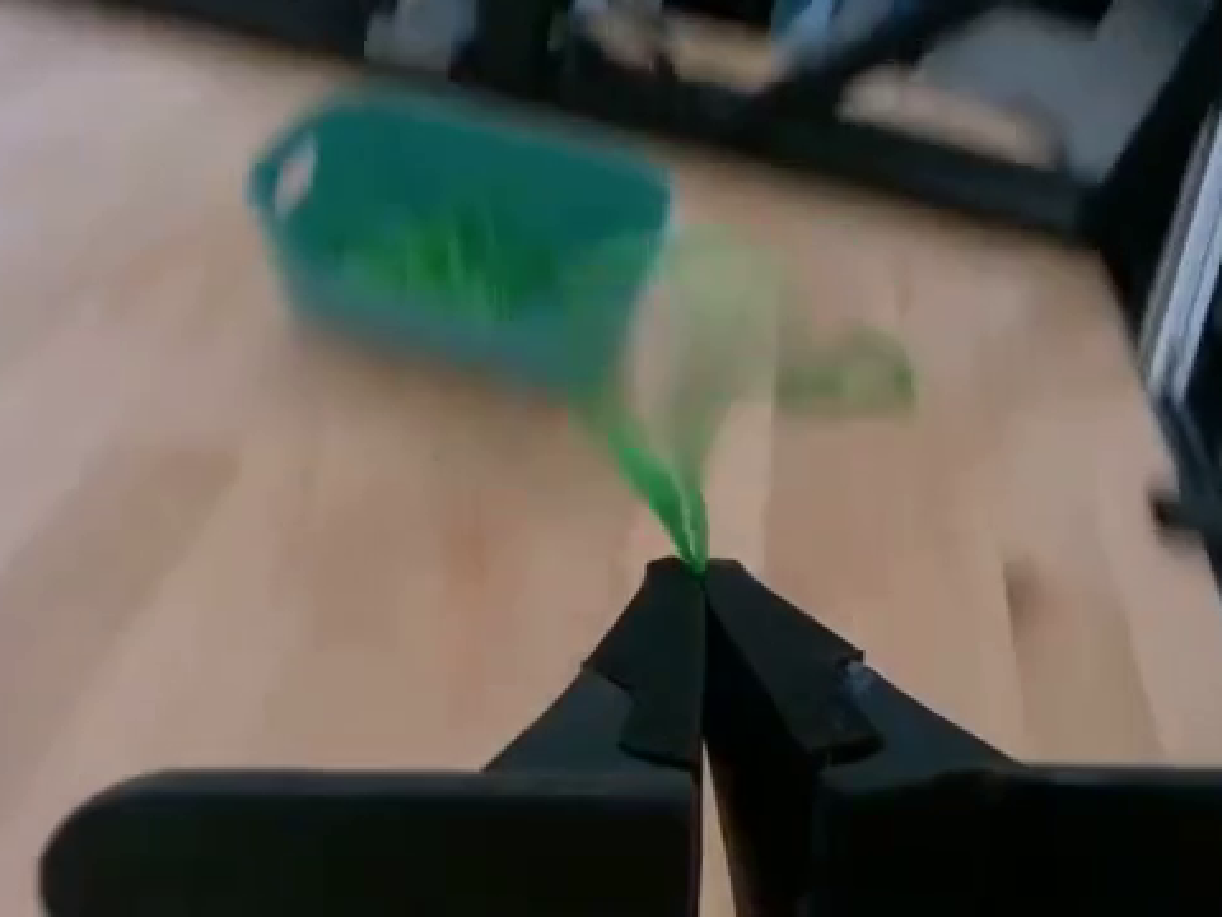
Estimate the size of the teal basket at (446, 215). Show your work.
Real size ≈ 16.0 cm
Opposite edges: (256, 169), (636, 293)
Size in the image = √((636 - 256)² + (293 - 169)²) = 400 px
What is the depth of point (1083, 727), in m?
0.277
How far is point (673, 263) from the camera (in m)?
0.409
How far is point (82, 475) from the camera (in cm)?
27.6
